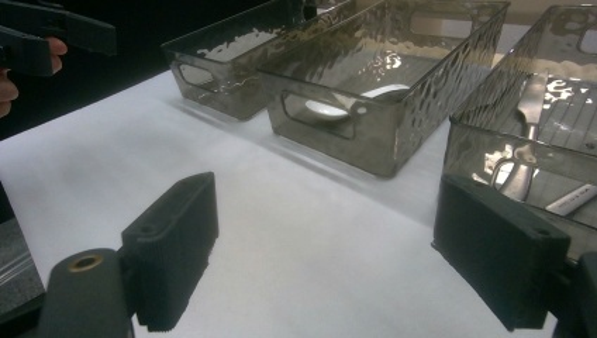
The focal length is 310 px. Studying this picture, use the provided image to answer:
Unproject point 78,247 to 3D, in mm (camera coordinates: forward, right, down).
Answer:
(262, -189, 66)

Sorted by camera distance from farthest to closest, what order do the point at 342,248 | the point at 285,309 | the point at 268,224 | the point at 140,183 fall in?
1. the point at 140,183
2. the point at 268,224
3. the point at 342,248
4. the point at 285,309

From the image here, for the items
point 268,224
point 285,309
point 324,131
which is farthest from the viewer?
point 324,131

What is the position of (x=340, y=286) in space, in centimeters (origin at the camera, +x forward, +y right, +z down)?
(20.0, 2.8, 7.6)

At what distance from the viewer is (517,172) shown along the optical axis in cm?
24.4

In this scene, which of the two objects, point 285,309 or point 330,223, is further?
point 330,223

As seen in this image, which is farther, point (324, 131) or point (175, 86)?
point (175, 86)

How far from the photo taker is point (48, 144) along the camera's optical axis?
15.98 inches

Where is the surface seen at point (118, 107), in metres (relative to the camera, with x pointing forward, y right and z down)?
(0.460, -0.270, -0.095)

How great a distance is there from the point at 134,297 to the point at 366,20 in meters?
0.428

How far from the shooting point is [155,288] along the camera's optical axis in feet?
0.211

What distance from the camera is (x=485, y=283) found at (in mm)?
77

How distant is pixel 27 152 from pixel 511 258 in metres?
0.520

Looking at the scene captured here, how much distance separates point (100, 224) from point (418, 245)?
0.897ft

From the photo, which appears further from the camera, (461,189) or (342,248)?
(342,248)

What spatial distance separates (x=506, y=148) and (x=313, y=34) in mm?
305

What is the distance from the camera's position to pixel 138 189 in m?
0.309

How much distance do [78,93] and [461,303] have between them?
2.339 ft

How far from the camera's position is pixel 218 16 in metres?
0.711

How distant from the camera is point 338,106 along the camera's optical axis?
0.248m

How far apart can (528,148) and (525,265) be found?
0.129 metres

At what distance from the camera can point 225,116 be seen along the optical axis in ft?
1.300

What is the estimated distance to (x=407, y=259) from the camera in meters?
0.207
